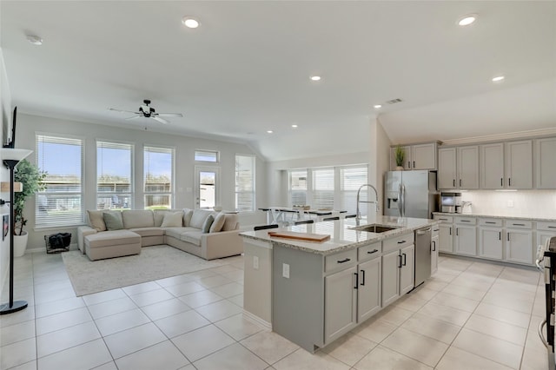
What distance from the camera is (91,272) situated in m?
4.43

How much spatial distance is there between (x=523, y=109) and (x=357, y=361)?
4.99 m

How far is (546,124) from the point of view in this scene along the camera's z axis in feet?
15.7

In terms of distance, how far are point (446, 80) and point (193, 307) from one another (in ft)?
14.8

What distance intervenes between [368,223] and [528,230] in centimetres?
325

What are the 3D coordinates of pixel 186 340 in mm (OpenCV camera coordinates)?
(-827, 1408, 2490)

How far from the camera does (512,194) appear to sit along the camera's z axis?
17.2 ft

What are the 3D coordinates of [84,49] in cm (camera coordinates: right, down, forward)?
(-217, -151, 309)

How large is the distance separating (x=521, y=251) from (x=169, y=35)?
624cm

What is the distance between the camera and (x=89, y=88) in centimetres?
430

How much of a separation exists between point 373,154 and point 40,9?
5.53 meters

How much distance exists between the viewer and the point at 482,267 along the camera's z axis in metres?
4.89

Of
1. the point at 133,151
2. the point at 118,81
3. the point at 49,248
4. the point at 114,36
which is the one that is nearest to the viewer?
the point at 114,36

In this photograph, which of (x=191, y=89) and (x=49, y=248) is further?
(x=49, y=248)

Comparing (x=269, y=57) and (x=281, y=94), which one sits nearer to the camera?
(x=269, y=57)

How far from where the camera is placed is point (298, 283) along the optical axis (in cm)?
240

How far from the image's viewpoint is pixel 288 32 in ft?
8.89

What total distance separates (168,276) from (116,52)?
3.15 m

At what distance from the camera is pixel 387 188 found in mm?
6082

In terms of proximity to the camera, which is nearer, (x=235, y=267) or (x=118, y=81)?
(x=118, y=81)

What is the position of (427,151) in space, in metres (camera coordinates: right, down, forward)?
(3.21, -0.72, 5.91)

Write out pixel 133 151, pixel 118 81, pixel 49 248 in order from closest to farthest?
pixel 118 81, pixel 49 248, pixel 133 151

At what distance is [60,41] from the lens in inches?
115
